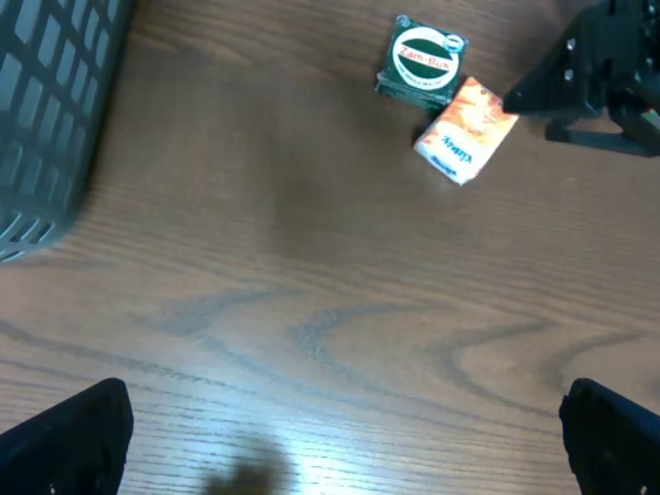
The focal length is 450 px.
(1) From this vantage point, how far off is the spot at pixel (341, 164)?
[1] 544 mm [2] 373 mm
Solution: [2] 373 mm
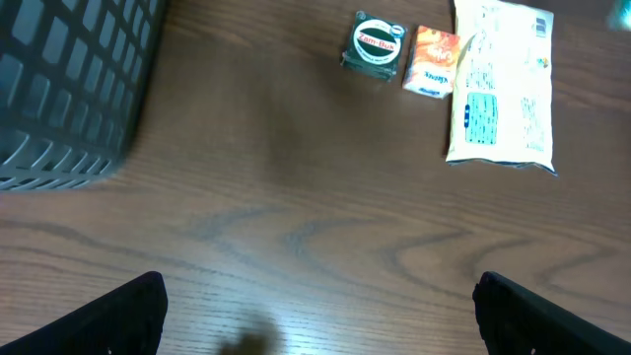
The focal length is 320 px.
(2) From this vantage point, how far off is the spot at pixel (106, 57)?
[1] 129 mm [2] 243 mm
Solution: [2] 243 mm
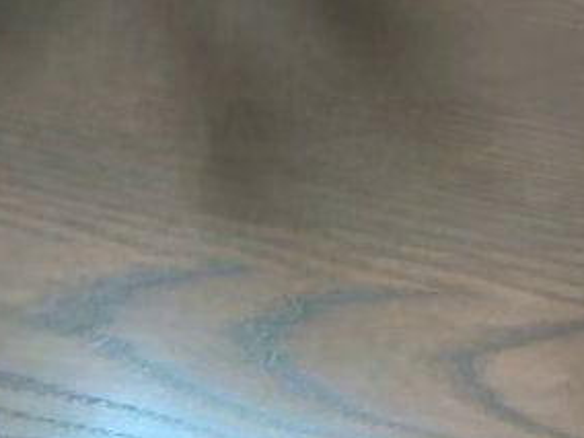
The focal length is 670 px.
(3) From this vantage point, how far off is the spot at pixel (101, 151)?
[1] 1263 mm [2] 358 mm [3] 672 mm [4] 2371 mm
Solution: [2] 358 mm
